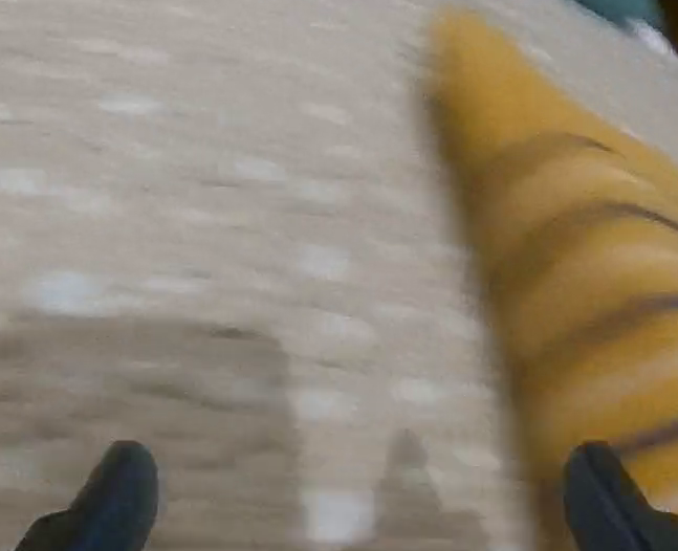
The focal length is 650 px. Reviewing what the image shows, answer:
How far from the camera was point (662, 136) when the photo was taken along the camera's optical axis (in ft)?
1.57

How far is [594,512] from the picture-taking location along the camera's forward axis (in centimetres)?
9.5

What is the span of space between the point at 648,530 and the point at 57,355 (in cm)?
14.8

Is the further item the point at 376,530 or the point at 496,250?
the point at 496,250

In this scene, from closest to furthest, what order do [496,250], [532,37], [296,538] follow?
1. [296,538]
2. [496,250]
3. [532,37]

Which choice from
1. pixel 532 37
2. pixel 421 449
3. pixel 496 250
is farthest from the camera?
pixel 532 37

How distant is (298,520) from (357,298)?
0.09m

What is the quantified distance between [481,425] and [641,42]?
633mm

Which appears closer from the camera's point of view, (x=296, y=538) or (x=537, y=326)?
(x=296, y=538)

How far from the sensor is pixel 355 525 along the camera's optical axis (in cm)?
17.1

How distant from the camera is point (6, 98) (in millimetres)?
206

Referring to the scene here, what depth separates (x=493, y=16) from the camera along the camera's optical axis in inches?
17.75

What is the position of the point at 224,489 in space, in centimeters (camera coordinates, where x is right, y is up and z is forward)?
(-3.1, -5.7, 16.2)

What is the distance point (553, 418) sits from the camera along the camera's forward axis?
199 mm

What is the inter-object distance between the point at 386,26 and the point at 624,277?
0.23m

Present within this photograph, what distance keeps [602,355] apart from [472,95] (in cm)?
13.9

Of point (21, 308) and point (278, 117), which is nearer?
point (21, 308)

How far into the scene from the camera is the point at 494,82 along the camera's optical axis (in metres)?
0.28

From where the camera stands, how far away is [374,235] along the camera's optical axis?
0.25 metres

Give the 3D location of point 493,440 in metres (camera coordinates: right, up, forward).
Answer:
(0.053, -0.057, 0.211)

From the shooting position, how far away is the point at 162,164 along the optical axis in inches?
8.76

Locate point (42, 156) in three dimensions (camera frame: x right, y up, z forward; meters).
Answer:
(-0.101, 0.040, 0.199)

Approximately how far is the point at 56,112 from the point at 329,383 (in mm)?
138
